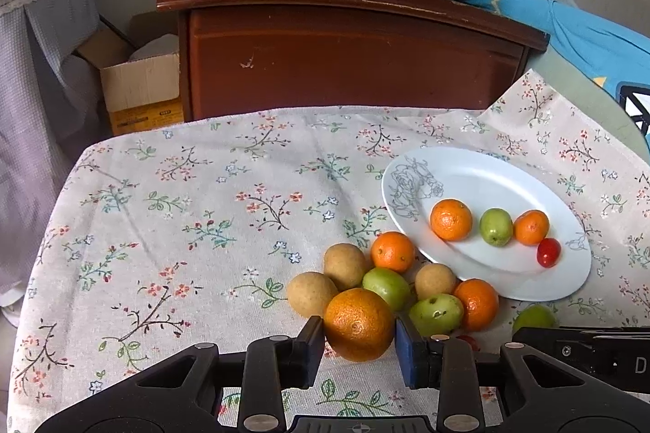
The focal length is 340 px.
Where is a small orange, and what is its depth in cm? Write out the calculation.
Pixel: (451, 221)
Edge pixels: (429, 219), (472, 219)
Size in the image = 472 - 429 = 43 px
Actual size ≈ 3.3 cm
Depth = focal length * actual size / size in the image = 340 * 3.3 / 43 = 26.1 cm
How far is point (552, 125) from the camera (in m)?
0.397
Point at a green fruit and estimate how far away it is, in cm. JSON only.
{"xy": [494, 225], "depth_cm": 25.5}
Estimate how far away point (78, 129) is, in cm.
35.1
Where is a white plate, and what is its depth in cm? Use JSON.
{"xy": [421, 177], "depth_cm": 31.6}
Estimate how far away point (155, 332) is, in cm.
17.0
